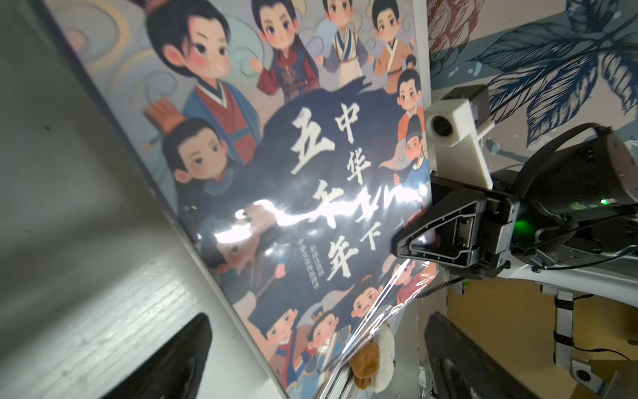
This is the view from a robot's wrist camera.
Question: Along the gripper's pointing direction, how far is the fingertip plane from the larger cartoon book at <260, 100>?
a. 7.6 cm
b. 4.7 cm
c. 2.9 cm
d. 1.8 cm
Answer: b. 4.7 cm

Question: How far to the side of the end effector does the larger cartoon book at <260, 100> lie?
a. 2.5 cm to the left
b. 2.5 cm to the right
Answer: a. 2.5 cm to the left

